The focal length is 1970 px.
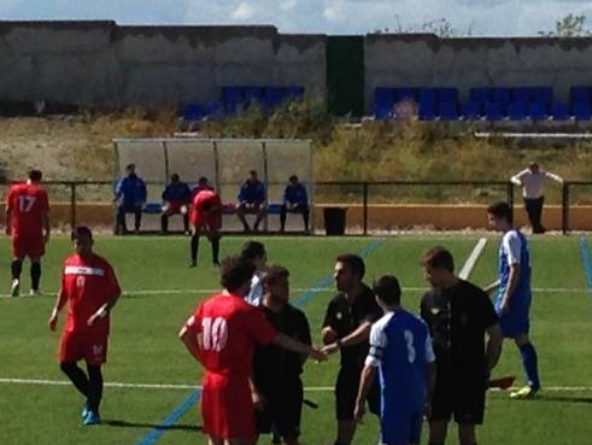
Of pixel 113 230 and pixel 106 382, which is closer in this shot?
pixel 106 382

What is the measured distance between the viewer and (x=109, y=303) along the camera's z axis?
16706mm

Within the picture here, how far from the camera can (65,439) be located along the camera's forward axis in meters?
15.9

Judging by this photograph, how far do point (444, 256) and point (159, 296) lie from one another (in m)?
16.7

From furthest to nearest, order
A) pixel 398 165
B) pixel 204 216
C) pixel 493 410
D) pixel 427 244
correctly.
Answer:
pixel 398 165 → pixel 427 244 → pixel 204 216 → pixel 493 410

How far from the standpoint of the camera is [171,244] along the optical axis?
136ft

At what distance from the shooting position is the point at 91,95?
69169 mm

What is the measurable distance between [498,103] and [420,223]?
1993 cm

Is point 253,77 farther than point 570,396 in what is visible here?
Yes

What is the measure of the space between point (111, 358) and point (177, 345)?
56.8 inches

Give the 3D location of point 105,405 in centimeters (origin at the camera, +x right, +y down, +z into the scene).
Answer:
(-171, 164, 1774)

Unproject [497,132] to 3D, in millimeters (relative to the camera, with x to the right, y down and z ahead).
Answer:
(6634, -2979, 64735)

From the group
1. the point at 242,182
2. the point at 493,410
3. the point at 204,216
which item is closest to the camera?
the point at 493,410

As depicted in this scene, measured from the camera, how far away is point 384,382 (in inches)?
466

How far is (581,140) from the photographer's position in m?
62.8

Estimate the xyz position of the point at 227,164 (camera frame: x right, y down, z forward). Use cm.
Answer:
(-171, -144, 4902)

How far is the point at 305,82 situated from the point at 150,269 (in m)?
34.6

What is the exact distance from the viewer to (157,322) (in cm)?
2515

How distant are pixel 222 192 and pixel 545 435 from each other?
33.4m

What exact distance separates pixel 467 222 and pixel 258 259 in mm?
33729

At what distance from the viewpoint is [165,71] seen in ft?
225

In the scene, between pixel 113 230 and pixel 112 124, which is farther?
pixel 112 124

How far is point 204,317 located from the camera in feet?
39.7
